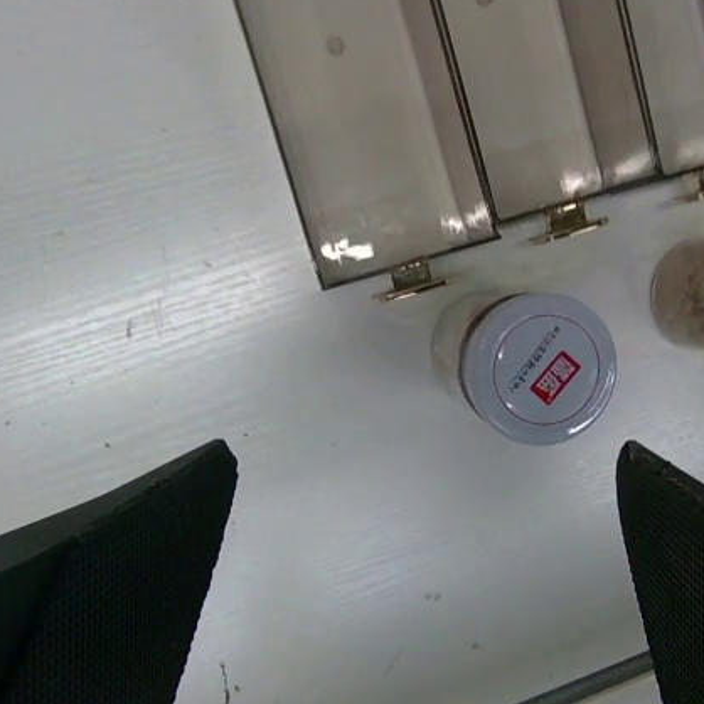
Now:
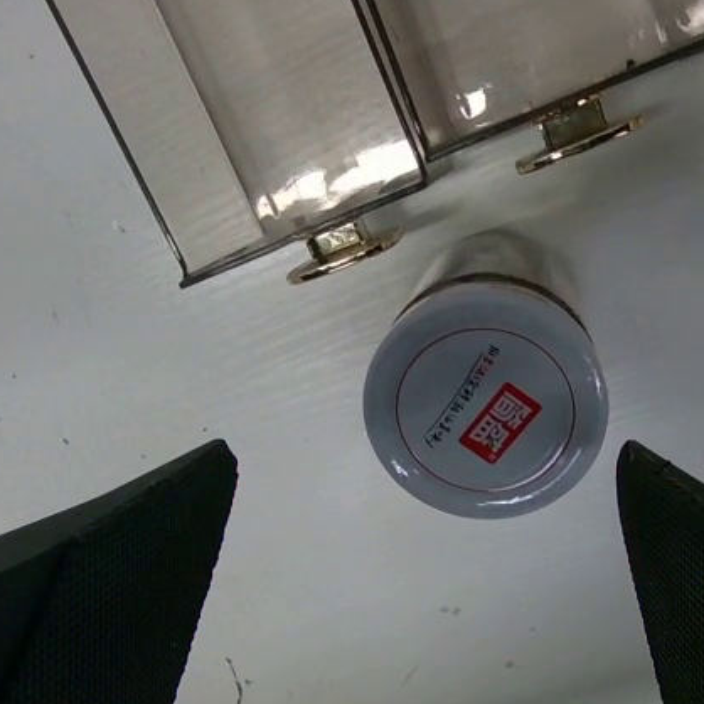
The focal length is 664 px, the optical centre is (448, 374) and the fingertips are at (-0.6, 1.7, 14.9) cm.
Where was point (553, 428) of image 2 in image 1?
[585, 383]
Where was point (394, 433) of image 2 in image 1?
[490, 383]
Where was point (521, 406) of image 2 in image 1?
[569, 366]
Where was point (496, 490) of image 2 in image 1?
[549, 423]
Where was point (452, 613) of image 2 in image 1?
[434, 600]
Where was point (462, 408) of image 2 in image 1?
[534, 366]
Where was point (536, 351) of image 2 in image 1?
[580, 331]
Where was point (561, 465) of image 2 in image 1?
[586, 410]
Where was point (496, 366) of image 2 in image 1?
[557, 339]
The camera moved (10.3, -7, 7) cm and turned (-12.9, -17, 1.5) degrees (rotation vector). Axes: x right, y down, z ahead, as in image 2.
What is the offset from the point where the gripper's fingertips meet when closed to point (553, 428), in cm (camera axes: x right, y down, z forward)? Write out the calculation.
In image 1: (585, 383)
Lens distortion: small
With the camera's turn undone = (585, 383) rotated by (12.9, 17, -1.5) degrees = (816, 215)
Parallax in x = 816 - 553 = 263 px
Pixels from centre = 816 - 448 = 368 px
Depth = (focal length * move right - pixels from centre * move ahead) / parallax = (664 * 10.3 - 368 * 7) / 263 = (6839.2 - 2576) / 263 = 4263.2 / 263 = 16.2 cm
Right of the camera = (x - centre x) * depth / focal length = (553 - 448) * 16.2 / 664 = 2.6 cm
Down from the camera = (y - centre y) * depth / focal length = (428 - 374) * 16.2 / 664 = 1.3 cm
From the fingertips = (right, down, depth) - fingertips = (2.6, 1.3, 16.2) - (-0.6, 1.7, 14.9) = (3.2, -0.4, 1.3) cm
Between the fingers? maybe
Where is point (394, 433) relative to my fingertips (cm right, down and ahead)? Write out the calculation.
In image 1: (490, 383)
Lens distortion: small
With the camera's turn undone = (490, 383) rotated by (12.9, 17, -1.5) degrees = (700, 222)
Parallax in x = 700 - 394 = 306 px
Pixels from centre = 700 - 448 = 252 px
Depth = (focal length * move right - pixels from centre * move ahead) / parallax = (664 * 10.3 - 252 * 7) / 306 = (6839.2 - 1764) / 306 = 5075.2 / 306 = 16.6 cm
Right of the camera = (x - centre x) * depth / focal length = (394 - 448) * 16.6 / 664 = -1.4 cm
Down from the camera = (y - centre y) * depth / focal length = (433 - 374) * 16.6 / 664 = 1.5 cm
From the fingertips = (right, down, depth) - fingertips = (-1.4, 1.5, 16.6) - (-0.6, 1.7, 14.9) = (-0.8, -0.2, 1.7) cm
Between the fingers? maybe
